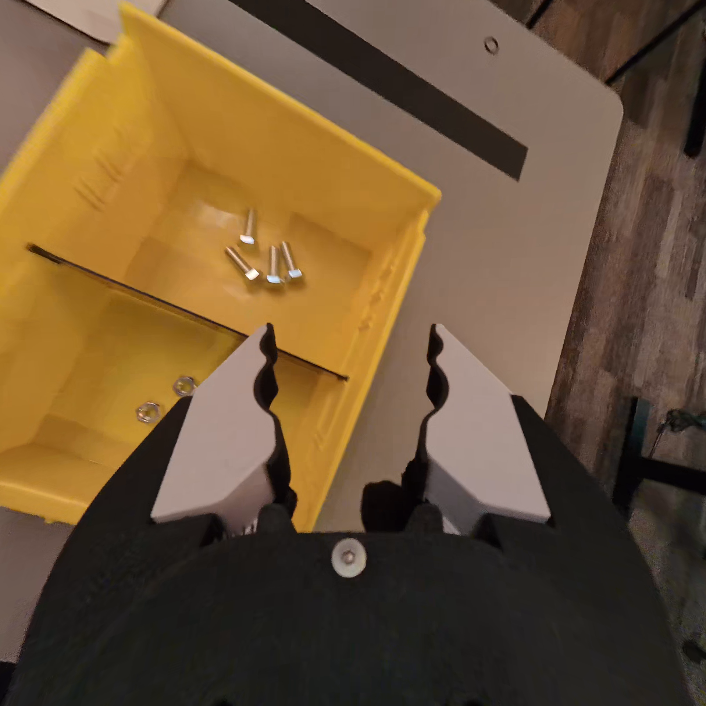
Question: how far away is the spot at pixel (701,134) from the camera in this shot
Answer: Approximately 145.6 cm

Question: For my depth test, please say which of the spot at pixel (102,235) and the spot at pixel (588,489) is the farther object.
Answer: The spot at pixel (102,235)

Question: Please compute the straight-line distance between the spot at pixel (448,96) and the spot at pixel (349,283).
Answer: Approximately 25.1 cm

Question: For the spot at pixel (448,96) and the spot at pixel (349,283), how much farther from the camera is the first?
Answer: Approximately 4.4 cm

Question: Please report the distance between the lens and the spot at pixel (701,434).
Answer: Approximately 137.6 cm

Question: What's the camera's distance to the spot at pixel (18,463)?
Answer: Approximately 19.6 cm

